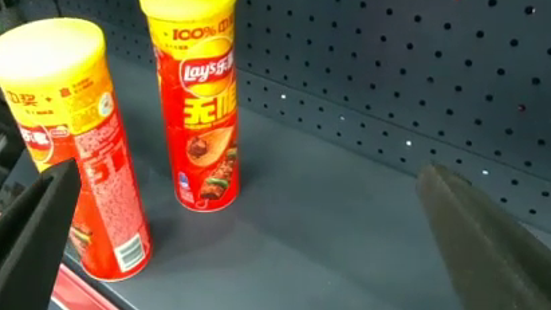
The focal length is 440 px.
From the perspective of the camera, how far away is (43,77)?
0.720ft

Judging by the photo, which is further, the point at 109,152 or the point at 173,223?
the point at 173,223

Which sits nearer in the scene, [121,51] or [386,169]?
[386,169]

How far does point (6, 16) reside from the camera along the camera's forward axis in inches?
21.71

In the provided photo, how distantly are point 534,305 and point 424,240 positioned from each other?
0.356 metres

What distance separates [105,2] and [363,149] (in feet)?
1.392

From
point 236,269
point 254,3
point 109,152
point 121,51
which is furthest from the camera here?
point 121,51

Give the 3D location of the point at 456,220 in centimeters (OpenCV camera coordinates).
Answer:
(4.3, 1.6, 11.2)

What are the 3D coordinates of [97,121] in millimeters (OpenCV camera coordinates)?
(-107, -20, 255)

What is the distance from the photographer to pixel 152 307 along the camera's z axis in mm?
345

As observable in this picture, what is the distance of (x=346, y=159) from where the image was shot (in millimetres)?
509

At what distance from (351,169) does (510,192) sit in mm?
147

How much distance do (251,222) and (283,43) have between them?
20.0cm

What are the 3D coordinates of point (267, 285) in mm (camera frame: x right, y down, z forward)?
(-7, 112, 373)

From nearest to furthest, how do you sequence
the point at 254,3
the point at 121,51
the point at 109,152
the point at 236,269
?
the point at 109,152 < the point at 236,269 < the point at 254,3 < the point at 121,51

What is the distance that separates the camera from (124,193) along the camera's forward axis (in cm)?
30.9

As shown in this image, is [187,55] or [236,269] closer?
[187,55]

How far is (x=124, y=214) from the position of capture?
31.9 centimetres

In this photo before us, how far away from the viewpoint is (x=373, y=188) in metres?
0.476

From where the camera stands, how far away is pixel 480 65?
40.0 centimetres

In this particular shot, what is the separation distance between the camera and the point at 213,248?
39.8 cm

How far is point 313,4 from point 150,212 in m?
0.260
